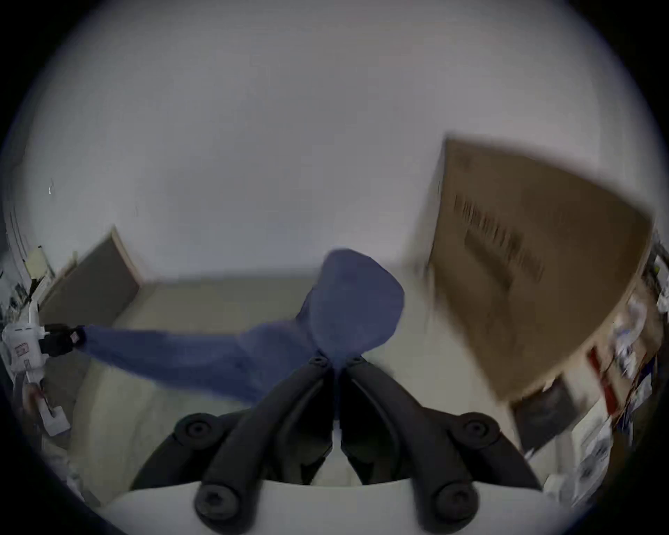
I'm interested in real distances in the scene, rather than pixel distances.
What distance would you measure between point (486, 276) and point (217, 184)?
2.731 ft

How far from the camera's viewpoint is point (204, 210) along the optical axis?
0.603 m

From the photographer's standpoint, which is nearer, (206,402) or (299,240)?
(206,402)

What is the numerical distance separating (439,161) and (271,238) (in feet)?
2.061

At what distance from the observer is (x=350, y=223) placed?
2.154ft

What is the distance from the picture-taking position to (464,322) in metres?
0.455

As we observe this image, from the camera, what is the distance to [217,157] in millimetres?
492

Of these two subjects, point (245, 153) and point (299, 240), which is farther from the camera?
point (299, 240)

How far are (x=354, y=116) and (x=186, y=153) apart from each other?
0.553 meters

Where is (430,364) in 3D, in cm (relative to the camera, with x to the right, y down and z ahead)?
(21.7, 21.8, 38.0)

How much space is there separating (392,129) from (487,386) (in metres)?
0.706

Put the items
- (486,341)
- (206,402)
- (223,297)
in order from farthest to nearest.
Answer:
(223,297) → (486,341) → (206,402)

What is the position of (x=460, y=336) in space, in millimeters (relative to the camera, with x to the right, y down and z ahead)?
(324, 176, 424)

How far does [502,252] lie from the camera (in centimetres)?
32.7

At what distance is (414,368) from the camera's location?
379 millimetres

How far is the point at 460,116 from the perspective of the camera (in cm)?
40.6

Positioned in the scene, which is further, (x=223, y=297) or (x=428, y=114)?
(x=223, y=297)

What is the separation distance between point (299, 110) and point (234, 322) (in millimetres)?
637

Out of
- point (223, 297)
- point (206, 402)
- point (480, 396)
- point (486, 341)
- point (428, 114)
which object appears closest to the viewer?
point (480, 396)

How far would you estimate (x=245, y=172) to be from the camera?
533 millimetres

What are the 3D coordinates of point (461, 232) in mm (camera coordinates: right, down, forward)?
(371, -104, 495)

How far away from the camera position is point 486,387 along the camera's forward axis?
30.3 cm

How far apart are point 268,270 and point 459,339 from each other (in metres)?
0.668
